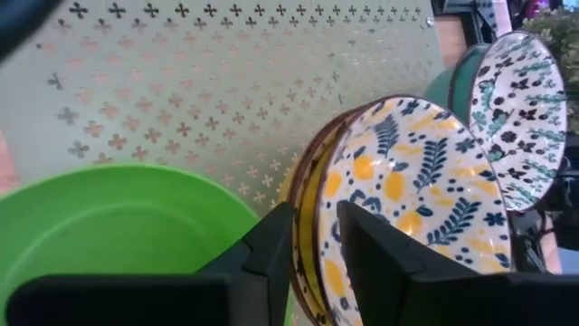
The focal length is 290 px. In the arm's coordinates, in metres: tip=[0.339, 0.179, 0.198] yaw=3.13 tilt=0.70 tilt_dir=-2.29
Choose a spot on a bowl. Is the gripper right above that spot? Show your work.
Bowl: pixel (517, 108)
Going straight down, the gripper lands at: (232, 215)
Offset right in the image ≈ 0.218 m
Offset up in the image ≈ 0.089 m
Image right, in the arm's axes = (cos(yaw), sin(yaw)) = (cos(3.13), sin(3.13)) = (-1.000, 0.012)
Image up, in the arm's axes = (-sin(yaw), cos(yaw)) = (-0.012, -1.000)
Move = offset right · image right + offset up · image up = 0.218 · (-1.000, 0.012) + 0.089 · (-0.012, -1.000) = (-0.219, -0.086) m
New position = tip + move = (0.339, 0.179) + (-0.219, -0.086) = (0.120, 0.093) m
Distance to move = √((-0.219)² + (-0.086)²) = 0.235 m
Lined up (within 0.02 m)? 0.235 ≥ 0.02, so no
